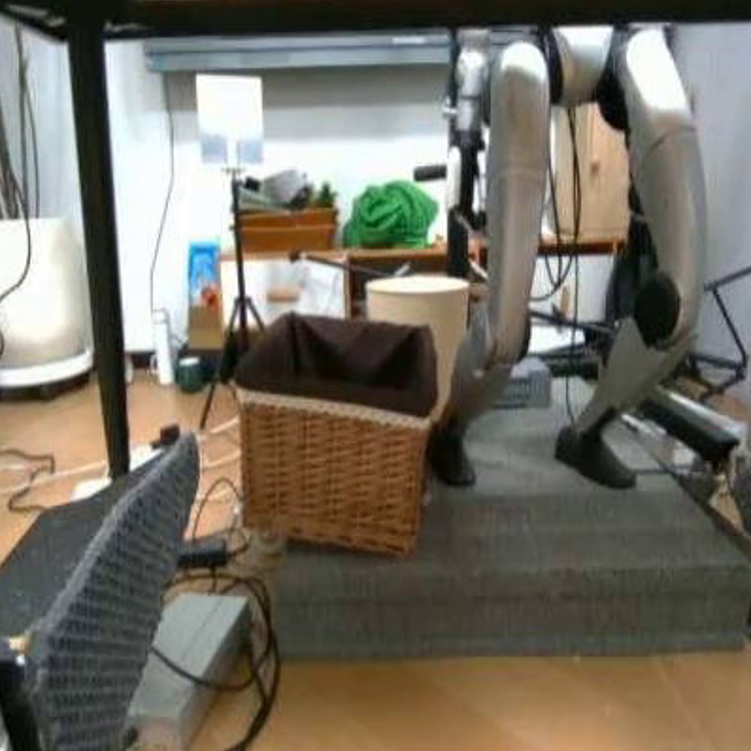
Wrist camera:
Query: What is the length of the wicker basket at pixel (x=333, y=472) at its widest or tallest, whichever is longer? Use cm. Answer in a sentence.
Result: Based on the photo, the length of the wicker basket at pixel (x=333, y=472) is estimated at 29.1 centimeters.
